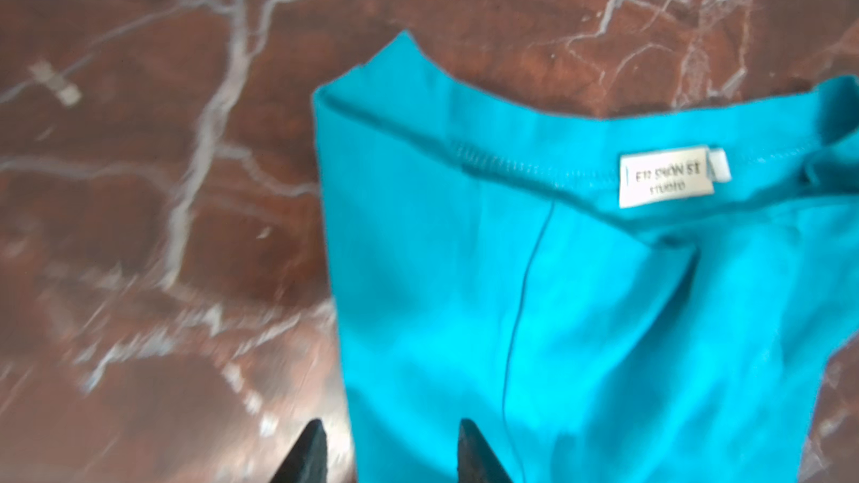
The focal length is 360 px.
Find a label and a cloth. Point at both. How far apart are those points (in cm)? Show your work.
Label: at (666, 175), depth ≈ 13.3 cm
Cloth: at (630, 340), depth ≈ 13.1 cm
Offset in the image plane ≈ 5.8 cm
Depth offset = 13.3 - 13.1 = 0.2 cm
Straight-line distance = sqrt(offset in the image plane^2 + depth offset^2) = sqrt(5.8^2 + 0.2^2) = 5.8 cm
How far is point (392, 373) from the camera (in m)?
0.12
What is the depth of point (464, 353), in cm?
12.5
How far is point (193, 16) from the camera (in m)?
0.10
